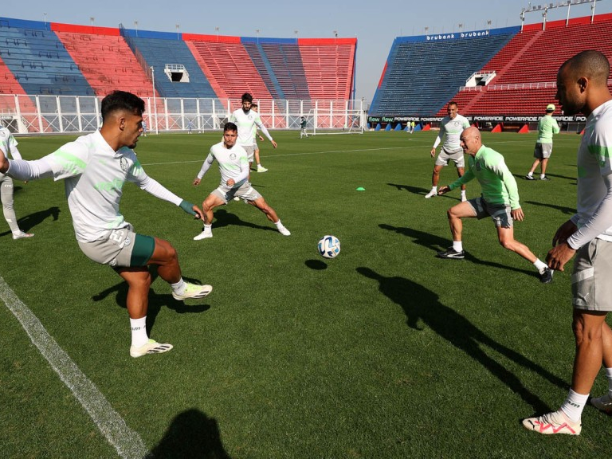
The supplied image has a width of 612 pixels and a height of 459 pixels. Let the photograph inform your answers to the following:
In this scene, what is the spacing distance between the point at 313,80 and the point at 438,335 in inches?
2632

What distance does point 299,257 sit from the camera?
265 inches

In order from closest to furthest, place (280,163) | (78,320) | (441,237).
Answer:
(78,320)
(441,237)
(280,163)

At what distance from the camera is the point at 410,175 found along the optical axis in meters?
15.0

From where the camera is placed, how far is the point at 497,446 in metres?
2.85

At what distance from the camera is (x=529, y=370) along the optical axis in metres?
3.66

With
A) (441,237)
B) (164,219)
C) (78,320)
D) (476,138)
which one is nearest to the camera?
(78,320)

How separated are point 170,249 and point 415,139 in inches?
1244

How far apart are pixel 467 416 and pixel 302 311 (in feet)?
7.02

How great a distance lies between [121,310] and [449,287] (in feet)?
12.4

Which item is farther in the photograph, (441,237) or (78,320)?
(441,237)

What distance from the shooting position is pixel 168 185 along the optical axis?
43.9 feet

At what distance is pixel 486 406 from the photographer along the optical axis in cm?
323

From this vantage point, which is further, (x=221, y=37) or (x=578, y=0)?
(x=221, y=37)

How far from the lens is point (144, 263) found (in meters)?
4.02

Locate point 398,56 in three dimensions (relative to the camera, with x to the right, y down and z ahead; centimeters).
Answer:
(1453, -2703, 6989)

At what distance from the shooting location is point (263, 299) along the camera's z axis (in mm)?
5249

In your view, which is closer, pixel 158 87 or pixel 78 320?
pixel 78 320

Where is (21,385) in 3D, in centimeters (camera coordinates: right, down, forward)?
(-221, 121, 372)

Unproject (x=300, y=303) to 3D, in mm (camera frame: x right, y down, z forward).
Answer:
(-50, 822, 5086)

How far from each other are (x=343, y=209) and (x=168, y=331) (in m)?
5.91

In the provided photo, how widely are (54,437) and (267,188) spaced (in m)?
9.90

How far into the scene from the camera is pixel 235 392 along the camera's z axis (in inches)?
139
